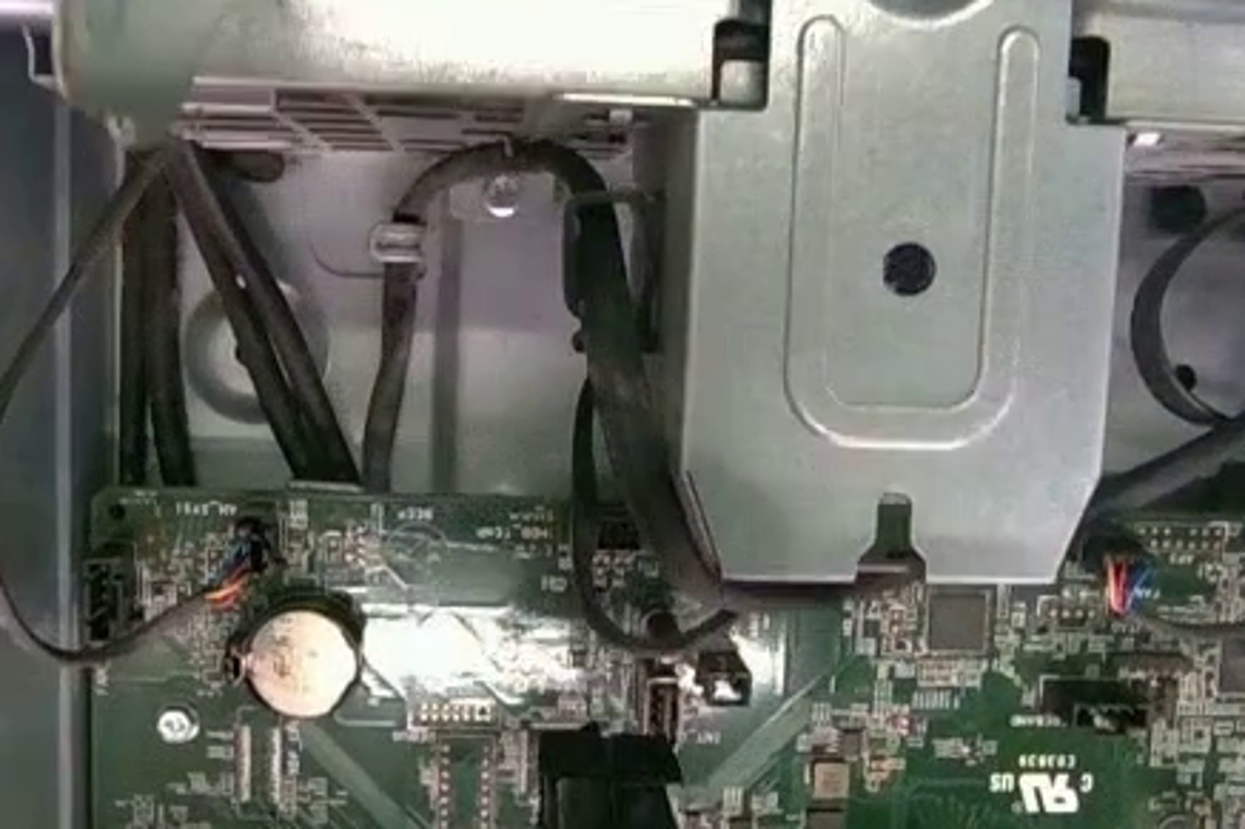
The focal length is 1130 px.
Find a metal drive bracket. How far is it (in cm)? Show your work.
Location: (893, 235)
Opposite edges: (668, 193), (1121, 193)
Span in pixels = 1121 - 668 = 453 px
Actual span ~ 5.1 cm
Distance = focal length * actual span / span in pixels = 1130 * 5.1 / 453 = 12.7 cm
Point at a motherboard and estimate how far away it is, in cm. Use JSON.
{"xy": [1106, 773], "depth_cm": 22.2}
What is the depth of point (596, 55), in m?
0.125
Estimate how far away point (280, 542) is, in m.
0.212
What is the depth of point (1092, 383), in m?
0.128
